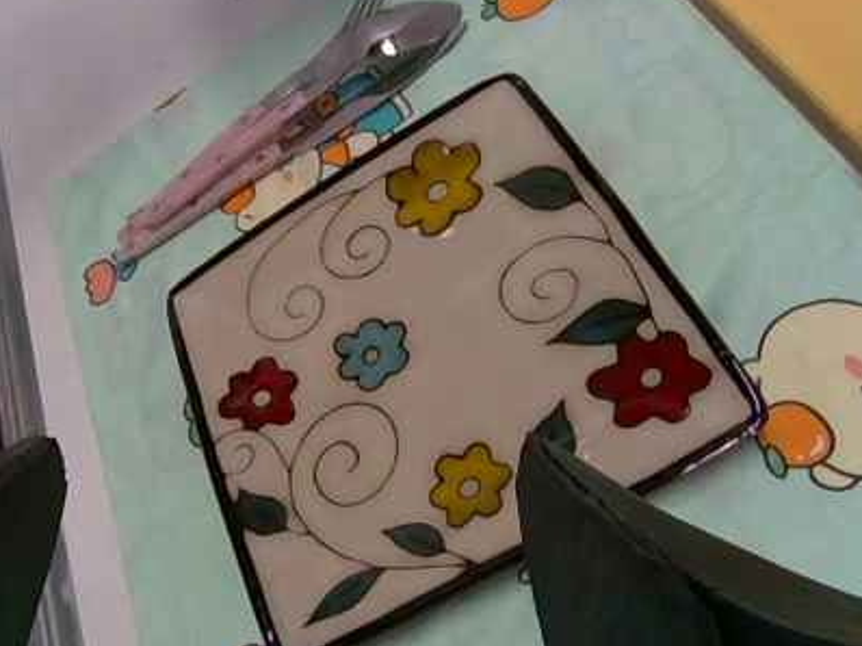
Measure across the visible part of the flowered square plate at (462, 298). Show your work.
True span ≈ 21.3 cm
Edge pixels: (212, 473), (646, 243)
Span in pixels = √((646 - 212)² + (473 - 243)²) = 491 px
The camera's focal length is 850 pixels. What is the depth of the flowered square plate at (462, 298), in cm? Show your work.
Depth = focal length · true span / span in pixels = 850 · 21.3 / 491 = 36.9 cm
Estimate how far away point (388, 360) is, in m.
0.382
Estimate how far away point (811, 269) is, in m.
0.319
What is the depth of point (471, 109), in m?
0.406
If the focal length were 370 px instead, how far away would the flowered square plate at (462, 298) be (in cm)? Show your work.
Depth = focal length · true span / span in pixels = 370 · 21.3 / 491 = 16.1 cm
